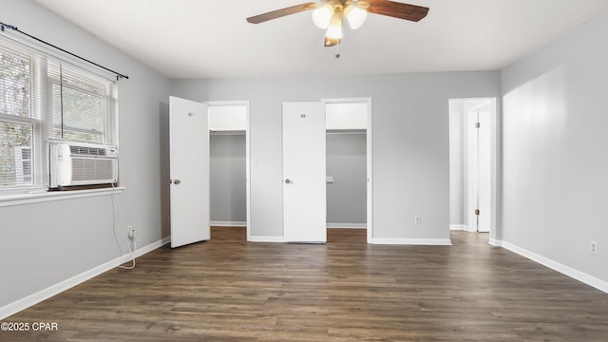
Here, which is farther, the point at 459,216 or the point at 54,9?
the point at 459,216

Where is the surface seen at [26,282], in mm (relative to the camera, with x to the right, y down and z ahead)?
(-2167, 870, 2158)

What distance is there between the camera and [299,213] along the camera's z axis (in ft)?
13.7

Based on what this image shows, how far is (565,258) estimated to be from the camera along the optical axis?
112 inches

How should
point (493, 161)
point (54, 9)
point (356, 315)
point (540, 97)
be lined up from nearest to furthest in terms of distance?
point (356, 315)
point (54, 9)
point (540, 97)
point (493, 161)

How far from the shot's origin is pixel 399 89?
4047 mm

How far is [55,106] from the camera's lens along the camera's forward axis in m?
2.48

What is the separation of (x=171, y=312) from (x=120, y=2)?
2519 mm

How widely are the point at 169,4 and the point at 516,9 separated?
9.70 feet

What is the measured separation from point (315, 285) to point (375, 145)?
7.50ft

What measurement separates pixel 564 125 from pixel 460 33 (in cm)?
143

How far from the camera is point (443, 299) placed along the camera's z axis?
89.4 inches

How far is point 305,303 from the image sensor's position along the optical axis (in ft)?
7.23

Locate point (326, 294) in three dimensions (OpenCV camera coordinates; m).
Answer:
(0.19, 1.05, 2.35)

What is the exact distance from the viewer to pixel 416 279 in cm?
269

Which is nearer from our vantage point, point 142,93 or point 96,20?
point 96,20

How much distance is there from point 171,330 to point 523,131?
4.23 m

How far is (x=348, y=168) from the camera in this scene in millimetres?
5176

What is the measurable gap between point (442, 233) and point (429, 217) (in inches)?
11.2

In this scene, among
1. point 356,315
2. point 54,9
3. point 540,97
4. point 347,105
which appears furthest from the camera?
point 347,105

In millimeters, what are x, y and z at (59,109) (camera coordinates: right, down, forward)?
(-2225, -557, 2518)

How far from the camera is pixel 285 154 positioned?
416 centimetres
